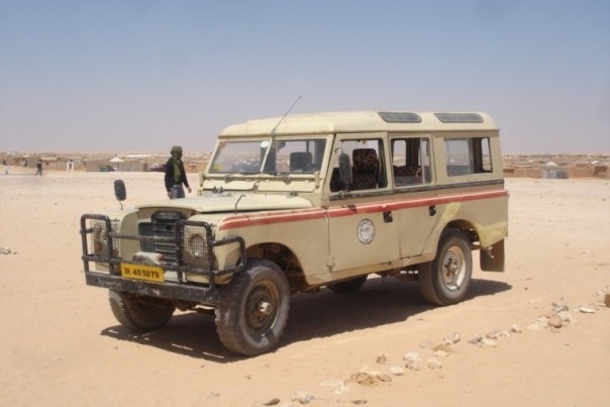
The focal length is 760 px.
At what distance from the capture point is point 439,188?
30.8 ft

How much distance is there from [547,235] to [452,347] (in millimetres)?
9910

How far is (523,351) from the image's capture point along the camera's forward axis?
7121mm

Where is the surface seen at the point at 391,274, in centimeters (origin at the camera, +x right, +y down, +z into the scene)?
(106, 87, 933)

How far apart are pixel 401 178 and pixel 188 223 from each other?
3160mm

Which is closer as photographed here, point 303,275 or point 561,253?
point 303,275

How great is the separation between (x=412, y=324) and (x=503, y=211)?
2785 mm

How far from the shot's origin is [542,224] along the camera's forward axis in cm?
1834

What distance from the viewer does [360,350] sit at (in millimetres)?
7238

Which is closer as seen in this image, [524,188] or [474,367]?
[474,367]

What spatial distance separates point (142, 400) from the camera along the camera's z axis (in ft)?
19.6

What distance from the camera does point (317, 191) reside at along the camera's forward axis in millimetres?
7832

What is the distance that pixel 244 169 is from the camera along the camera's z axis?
8680 mm

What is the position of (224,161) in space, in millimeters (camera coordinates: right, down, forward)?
(-952, -503, 8977)

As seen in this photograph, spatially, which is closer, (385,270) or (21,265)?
(385,270)

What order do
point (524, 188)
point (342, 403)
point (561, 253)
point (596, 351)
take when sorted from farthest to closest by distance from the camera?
point (524, 188), point (561, 253), point (596, 351), point (342, 403)

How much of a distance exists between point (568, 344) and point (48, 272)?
7903 millimetres

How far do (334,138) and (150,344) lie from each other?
2871mm

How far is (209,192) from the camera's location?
8734mm

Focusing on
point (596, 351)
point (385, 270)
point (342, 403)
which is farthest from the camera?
point (385, 270)

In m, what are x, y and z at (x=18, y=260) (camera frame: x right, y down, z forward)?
(-4.83, 0.95, 12.78)

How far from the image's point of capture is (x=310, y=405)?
5719 mm

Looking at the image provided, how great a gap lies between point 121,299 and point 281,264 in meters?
1.71
